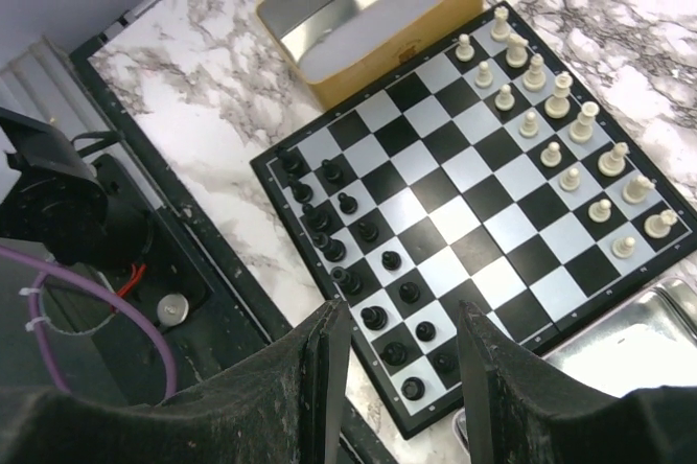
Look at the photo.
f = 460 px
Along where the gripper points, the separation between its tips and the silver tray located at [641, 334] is 91mm.
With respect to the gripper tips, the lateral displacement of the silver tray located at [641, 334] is 175mm right.
